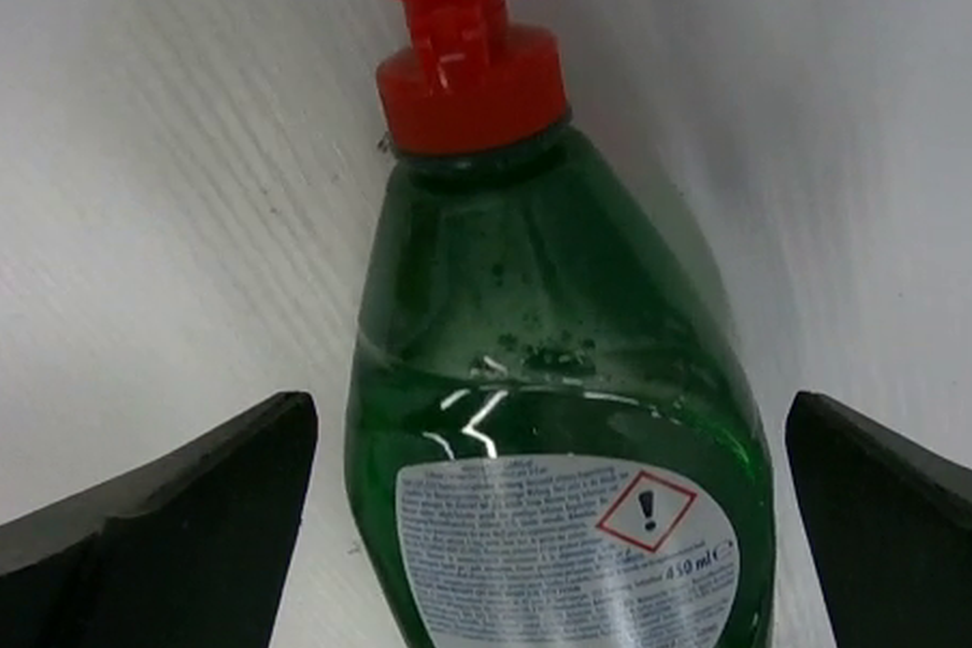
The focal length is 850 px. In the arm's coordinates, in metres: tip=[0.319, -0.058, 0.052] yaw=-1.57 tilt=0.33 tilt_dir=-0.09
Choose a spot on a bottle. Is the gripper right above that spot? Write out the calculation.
Bottle: pixel (560, 472)
Spot straight below the gripper: (547, 413)
Offset right in the image ≈ 0.002 m
Offset up in the image ≈ -0.012 m
Image right, in the arm's axes = (cos(yaw), sin(yaw)) = (cos(-1.57), sin(-1.57)) = (0.001, -1.000)
Image up, in the arm's axes = (-sin(yaw), cos(yaw)) = (1.000, 0.001)
Move = offset right × image right + offset up × image up = 0.002 × (0.001, -1.000) + (-0.012) × (1.000, 0.001) = (-0.012, -0.002) m
New position = tip + move = (0.319, -0.058) + (-0.012, -0.002) = (0.307, -0.060) m
Distance to move = √((-0.012)² + (-0.002)²) = 0.012 m
Lined up (within 0.02 m)? 0.012 < 0.02, so yes
